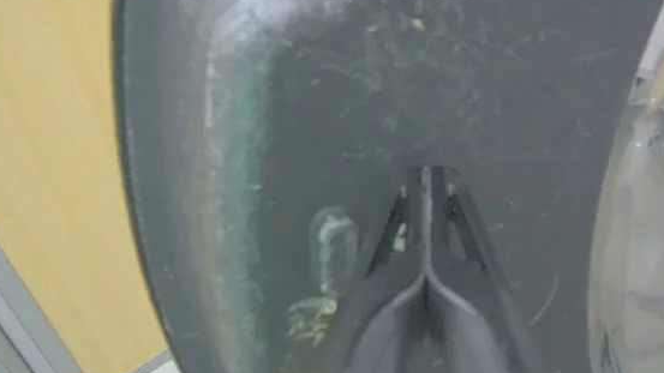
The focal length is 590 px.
Which is further off, the spot at pixel (41,109) or the spot at pixel (23,302)?
a) the spot at pixel (23,302) b) the spot at pixel (41,109)
Answer: a
How far away does the spot at pixel (64,305) sit from the point where this was shot?
a) 52 centimeters b) 81 centimeters c) 126 centimeters
Answer: a
Find the depth of the spot at pixel (1,164).
a) 44 centimeters b) 93 centimeters c) 21 centimeters
Answer: a
quick q: the spot at pixel (64,122) under 18 centimeters from the cam?
a) No b) Yes
Answer: a
Find the depth of the spot at pixel (11,8).
a) 73 centimeters b) 39 centimeters c) 256 centimeters d) 137 centimeters
Answer: b
Q: distance between the spot at pixel (23,302) and the spot at pixel (64,122)?
a) 16 centimeters b) 33 centimeters c) 68 centimeters d) 8 centimeters
Answer: a
distance from camera to the spot at pixel (47,106)?
a) 43 centimeters b) 64 centimeters
Answer: a
Roughly how far is the spot at pixel (1,164) from the spot at pixel (11,8) in the actual scene?
a) 21 centimeters b) 40 centimeters c) 75 centimeters d) 11 centimeters
Answer: d
